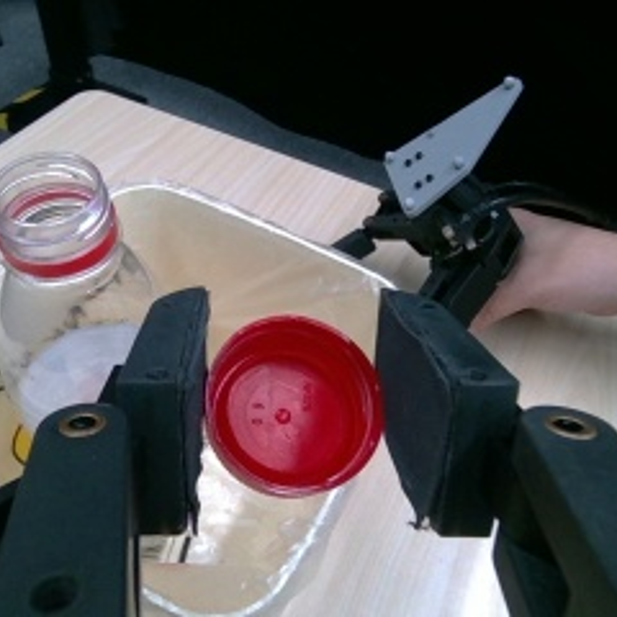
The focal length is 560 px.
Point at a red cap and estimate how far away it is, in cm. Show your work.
Position in the image: (294, 399)
Endpoints: (294, 317), (294, 494)
Size in pixels = 494 - 317 = 177 px
Real size ≈ 3.1 cm
Depth = focal length * real size / size in pixels = 560 * 3.1 / 177 = 9.8 cm
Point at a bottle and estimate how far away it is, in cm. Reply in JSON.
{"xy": [78, 291], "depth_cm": 15.4}
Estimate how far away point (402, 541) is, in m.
0.314
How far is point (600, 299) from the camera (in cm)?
34.4
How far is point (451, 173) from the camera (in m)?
0.309
